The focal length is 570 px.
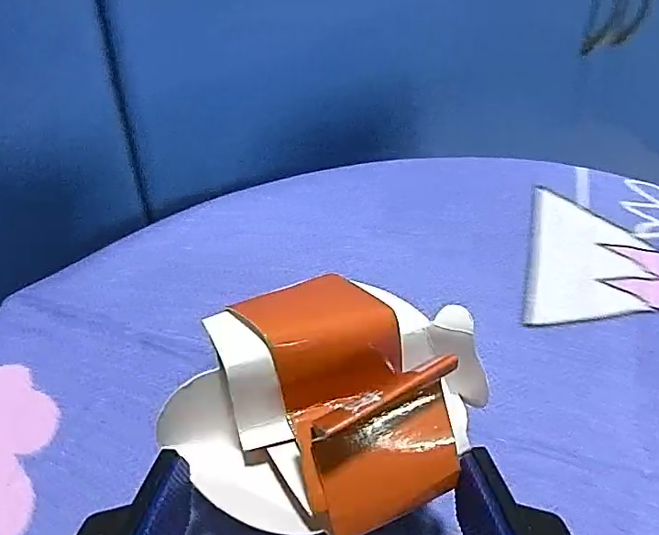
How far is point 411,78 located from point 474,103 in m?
0.065

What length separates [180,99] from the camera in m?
0.273

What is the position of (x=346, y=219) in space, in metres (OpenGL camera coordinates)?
(0.007, 0.020, -0.232)

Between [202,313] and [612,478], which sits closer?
[612,478]

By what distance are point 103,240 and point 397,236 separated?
0.559 feet

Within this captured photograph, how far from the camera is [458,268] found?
213 millimetres

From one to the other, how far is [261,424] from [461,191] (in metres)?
0.169

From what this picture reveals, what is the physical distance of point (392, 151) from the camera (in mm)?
368

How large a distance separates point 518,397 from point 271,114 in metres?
0.206

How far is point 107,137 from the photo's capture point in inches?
10.43

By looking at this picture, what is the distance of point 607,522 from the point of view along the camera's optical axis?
0.139 metres

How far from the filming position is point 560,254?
22.3 cm

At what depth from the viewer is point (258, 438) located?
0.111m

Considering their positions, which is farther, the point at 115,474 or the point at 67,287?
the point at 67,287

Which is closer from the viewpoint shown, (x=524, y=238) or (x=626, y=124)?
(x=524, y=238)

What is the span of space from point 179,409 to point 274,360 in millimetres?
25

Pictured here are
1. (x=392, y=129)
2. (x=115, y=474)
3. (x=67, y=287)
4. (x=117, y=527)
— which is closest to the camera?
(x=117, y=527)

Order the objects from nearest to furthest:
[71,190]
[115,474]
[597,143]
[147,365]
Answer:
[115,474], [147,365], [71,190], [597,143]

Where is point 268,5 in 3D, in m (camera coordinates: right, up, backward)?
(-0.030, 0.132, -0.261)

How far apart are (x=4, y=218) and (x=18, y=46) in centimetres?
9.1

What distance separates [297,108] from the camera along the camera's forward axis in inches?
12.25

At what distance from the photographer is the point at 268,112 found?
30.3cm

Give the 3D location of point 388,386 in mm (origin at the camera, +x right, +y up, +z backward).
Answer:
(12, -25, -116)
